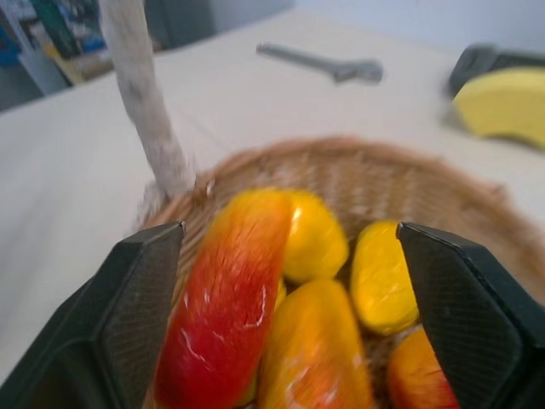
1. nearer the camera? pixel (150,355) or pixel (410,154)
pixel (150,355)
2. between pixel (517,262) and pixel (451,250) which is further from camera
pixel (517,262)
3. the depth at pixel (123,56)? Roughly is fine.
0.12m
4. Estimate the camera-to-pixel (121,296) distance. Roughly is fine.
0.06m
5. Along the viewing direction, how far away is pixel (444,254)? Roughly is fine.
0.08m
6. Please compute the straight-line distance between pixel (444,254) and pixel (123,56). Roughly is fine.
0.12m
